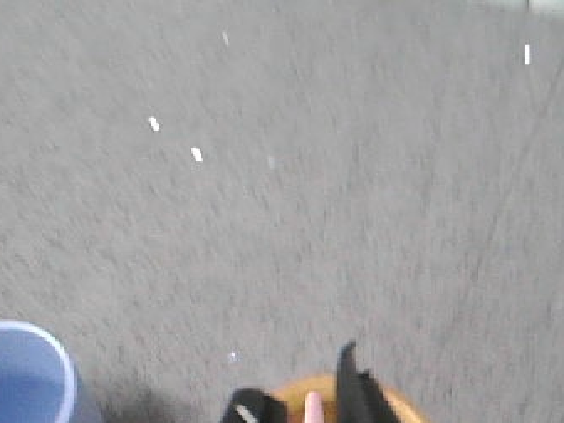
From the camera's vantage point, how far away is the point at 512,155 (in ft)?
1.781

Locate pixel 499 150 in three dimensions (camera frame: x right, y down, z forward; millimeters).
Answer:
(144, -40, 546)

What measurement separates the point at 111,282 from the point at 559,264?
27.4 cm

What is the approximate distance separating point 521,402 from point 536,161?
170 millimetres

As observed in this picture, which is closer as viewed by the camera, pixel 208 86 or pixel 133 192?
pixel 133 192

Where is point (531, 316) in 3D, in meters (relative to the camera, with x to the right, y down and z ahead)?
(0.142, 0.060, 0.470)

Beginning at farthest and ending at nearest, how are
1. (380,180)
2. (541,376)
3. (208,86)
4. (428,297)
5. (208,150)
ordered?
(208,86) > (208,150) > (380,180) > (428,297) > (541,376)

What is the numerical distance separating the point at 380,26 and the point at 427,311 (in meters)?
0.252

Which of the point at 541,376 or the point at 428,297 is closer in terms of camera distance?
the point at 541,376

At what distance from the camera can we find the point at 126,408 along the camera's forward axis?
466 millimetres

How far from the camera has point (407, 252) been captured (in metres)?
0.506

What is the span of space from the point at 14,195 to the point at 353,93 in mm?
249

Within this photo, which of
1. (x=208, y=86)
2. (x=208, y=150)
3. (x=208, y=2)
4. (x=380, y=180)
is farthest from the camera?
(x=208, y=2)

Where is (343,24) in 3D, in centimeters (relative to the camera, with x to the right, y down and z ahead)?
(4.7, -14.4, 64.0)

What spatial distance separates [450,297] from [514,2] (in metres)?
0.259

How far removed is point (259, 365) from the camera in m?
0.472

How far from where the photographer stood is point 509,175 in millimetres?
533

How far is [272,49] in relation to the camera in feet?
2.079

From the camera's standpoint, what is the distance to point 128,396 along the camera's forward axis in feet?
1.543

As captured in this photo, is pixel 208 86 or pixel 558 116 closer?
pixel 558 116

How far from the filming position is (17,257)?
1.777 feet

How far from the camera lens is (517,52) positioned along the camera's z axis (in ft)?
1.958

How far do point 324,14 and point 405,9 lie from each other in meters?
0.062
